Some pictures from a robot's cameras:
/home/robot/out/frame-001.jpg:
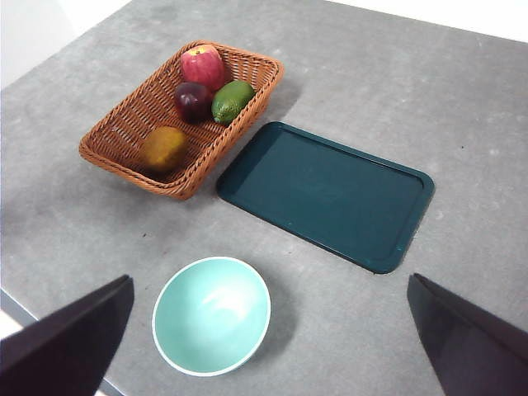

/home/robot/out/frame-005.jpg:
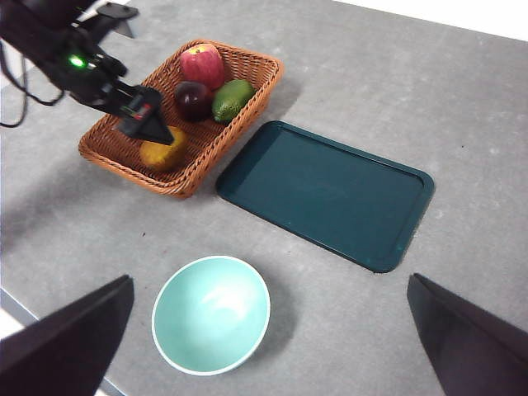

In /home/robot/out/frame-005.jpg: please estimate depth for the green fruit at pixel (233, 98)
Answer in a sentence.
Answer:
Relative to the camera, the green fruit at pixel (233, 98) sits at a depth of 21.6 inches.
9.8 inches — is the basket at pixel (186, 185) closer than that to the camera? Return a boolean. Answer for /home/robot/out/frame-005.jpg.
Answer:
false
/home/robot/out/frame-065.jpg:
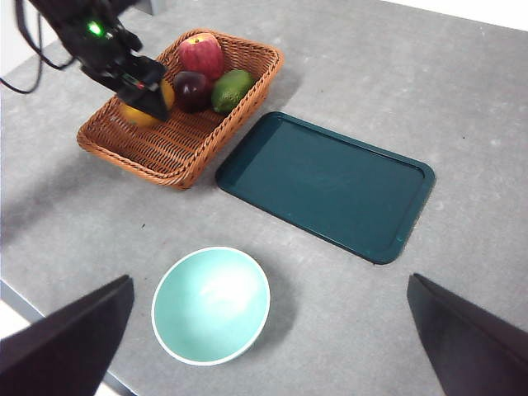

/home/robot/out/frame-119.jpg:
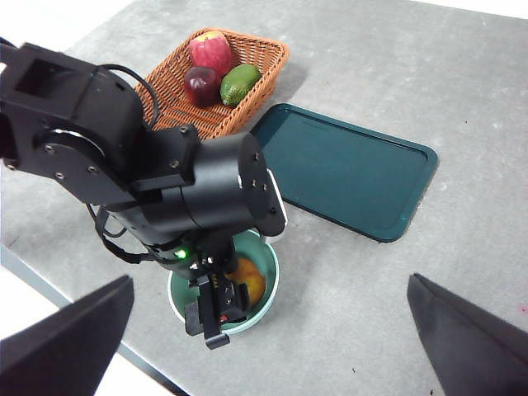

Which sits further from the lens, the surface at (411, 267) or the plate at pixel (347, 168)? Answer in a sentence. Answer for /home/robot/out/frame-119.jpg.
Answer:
Between the plate at pixel (347, 168) and the surface at (411, 267), the more distant from the lens is the plate at pixel (347, 168).
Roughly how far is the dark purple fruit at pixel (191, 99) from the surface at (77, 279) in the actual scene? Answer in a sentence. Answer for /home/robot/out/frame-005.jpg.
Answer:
Measured point to point, the dark purple fruit at pixel (191, 99) and the surface at (77, 279) are 11.5 inches apart.
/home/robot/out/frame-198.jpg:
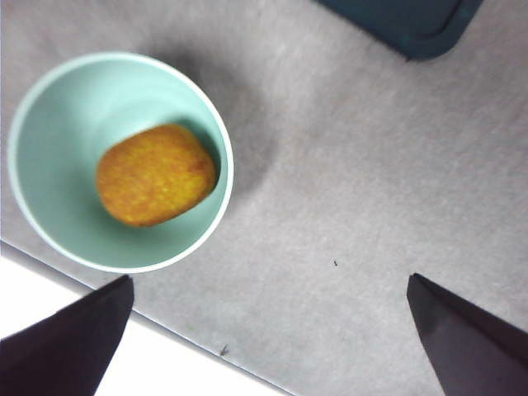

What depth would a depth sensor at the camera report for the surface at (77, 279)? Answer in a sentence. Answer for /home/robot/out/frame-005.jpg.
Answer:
The surface at (77, 279) lies at roughly 18.6 inches from the camera.
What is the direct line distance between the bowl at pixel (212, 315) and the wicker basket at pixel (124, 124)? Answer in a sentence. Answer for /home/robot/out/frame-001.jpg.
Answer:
The distance of the bowl at pixel (212, 315) from the wicker basket at pixel (124, 124) is about 12.8 inches.
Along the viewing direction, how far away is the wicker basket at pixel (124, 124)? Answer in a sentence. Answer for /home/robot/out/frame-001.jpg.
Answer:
The camera's distance to the wicker basket at pixel (124, 124) comes out to 22.4 inches.
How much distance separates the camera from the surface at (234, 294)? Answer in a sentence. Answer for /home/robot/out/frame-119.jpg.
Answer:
Relative to the camera, the surface at (234, 294) sits at a depth of 12.5 inches.
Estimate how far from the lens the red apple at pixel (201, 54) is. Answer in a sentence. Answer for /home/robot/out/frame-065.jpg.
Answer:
The camera's distance to the red apple at pixel (201, 54) comes out to 22.5 inches.
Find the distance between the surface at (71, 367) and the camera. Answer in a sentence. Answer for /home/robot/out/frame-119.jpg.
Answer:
The distance between the lens and the surface at (71, 367) is 3.6 inches.
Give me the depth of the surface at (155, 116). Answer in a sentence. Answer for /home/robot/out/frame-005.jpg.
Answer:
As far as I can tell, the surface at (155, 116) is 18.5 inches from the camera.
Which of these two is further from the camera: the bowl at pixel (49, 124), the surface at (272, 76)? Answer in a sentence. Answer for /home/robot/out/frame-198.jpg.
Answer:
Measured from the camera, the farther of the bowl at pixel (49, 124) and the surface at (272, 76) is the surface at (272, 76).
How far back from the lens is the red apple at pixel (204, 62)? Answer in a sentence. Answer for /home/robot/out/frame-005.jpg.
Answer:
The red apple at pixel (204, 62) appears at a camera distance of 22.8 inches.
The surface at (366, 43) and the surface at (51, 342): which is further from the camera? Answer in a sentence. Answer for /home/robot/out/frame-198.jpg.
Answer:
Of the surface at (366, 43) and the surface at (51, 342), the more remote from the camera is the surface at (366, 43).
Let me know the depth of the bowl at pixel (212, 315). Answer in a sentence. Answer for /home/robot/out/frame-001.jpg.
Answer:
Measured from the camera, the bowl at pixel (212, 315) is 16.9 inches away.
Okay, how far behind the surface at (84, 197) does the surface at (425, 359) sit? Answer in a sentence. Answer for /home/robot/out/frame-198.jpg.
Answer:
The surface at (425, 359) is more remote from the camera than the surface at (84, 197) by 1.8 inches.
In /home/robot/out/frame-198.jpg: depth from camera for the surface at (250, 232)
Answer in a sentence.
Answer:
The depth at the surface at (250, 232) is 10.5 inches.
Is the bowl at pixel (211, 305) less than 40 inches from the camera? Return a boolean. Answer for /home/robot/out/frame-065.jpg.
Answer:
true
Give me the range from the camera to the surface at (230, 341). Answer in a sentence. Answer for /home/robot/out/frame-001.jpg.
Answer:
From where the picture was taken, the surface at (230, 341) is about 16.1 inches away.
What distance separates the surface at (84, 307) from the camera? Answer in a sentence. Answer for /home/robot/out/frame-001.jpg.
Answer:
The distance from the camera to the surface at (84, 307) is 3.8 inches.
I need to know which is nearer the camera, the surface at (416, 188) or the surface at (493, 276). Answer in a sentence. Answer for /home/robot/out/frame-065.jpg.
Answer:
In the depth comparison of the surface at (416, 188) and the surface at (493, 276), the closer one is the surface at (493, 276).
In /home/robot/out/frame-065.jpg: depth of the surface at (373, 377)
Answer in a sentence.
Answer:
The range from the camera to the surface at (373, 377) is 14.6 inches.
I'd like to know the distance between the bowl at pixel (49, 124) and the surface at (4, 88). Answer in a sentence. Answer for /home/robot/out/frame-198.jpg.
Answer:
The straight-line distance between the bowl at pixel (49, 124) and the surface at (4, 88) is 2.6 inches.
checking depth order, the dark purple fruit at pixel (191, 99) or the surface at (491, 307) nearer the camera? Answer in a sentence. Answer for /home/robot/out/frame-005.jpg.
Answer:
Of the dark purple fruit at pixel (191, 99) and the surface at (491, 307), the lower depth value goes to the surface at (491, 307).
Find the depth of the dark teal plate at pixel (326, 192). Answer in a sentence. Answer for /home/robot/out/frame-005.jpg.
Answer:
From where the picture was taken, the dark teal plate at pixel (326, 192) is about 19.9 inches away.
